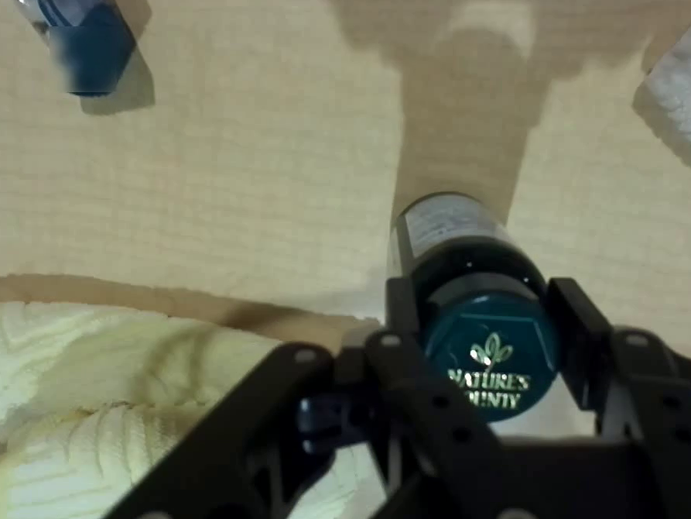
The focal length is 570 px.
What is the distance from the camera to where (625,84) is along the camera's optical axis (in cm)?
22.4

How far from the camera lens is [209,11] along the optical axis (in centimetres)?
23.9

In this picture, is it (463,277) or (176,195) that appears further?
(176,195)

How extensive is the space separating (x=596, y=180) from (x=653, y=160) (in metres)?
0.024

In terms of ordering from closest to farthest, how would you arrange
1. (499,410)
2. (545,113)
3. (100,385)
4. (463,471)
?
(463,471)
(499,410)
(545,113)
(100,385)

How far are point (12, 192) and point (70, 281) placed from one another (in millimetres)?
49

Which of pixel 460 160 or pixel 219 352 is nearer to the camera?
pixel 460 160

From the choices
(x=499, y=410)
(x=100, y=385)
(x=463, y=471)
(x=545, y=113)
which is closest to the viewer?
(x=463, y=471)

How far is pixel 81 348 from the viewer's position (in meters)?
0.271

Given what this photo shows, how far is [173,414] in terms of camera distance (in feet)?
0.787

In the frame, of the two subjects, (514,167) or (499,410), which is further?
(514,167)

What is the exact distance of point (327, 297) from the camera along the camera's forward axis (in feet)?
0.895

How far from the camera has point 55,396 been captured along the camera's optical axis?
26.3cm

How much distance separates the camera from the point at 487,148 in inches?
9.45

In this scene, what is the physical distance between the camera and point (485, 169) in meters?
0.243

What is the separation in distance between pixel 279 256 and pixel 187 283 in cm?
4.9

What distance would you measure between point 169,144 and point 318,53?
0.258ft

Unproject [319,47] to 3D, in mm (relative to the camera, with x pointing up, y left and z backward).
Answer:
(88, 11, -237)

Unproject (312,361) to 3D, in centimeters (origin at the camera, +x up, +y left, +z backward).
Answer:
(-2.1, 0.7, -11.6)

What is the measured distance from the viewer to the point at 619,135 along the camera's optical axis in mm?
230

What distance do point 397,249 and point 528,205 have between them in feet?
0.242

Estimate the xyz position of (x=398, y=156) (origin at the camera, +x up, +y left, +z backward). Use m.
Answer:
(0.045, -0.023, -0.247)

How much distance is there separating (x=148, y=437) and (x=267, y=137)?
5.29 inches
